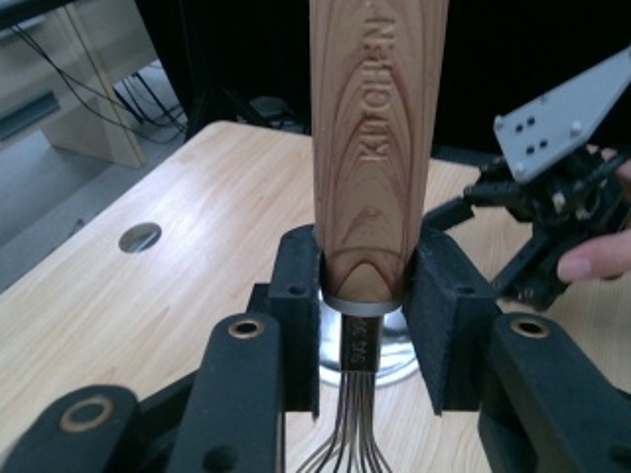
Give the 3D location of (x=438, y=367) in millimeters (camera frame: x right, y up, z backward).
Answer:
(23, -25, -80)

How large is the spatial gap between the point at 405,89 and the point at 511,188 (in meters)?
0.256

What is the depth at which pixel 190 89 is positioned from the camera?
55.86 inches

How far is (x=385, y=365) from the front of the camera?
0.338 metres

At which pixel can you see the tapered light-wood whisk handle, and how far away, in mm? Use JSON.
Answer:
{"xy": [377, 148], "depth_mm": 81}

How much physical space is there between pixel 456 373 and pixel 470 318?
1.2 centimetres

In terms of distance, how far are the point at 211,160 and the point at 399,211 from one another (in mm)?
533

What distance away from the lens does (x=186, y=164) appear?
0.588 meters

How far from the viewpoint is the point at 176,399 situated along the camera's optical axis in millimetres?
69

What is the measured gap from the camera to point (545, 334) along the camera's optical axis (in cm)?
6.9

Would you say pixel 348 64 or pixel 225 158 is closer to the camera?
pixel 348 64

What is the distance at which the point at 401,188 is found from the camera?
0.277 ft

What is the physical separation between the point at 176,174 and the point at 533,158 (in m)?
0.455

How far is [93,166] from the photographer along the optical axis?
1711 millimetres

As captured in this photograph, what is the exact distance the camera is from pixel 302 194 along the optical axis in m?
0.511

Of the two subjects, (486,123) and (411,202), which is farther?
(486,123)

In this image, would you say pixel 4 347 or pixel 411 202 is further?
pixel 4 347

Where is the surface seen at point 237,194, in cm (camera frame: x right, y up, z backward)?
(-9.6, 5.2, -52.6)
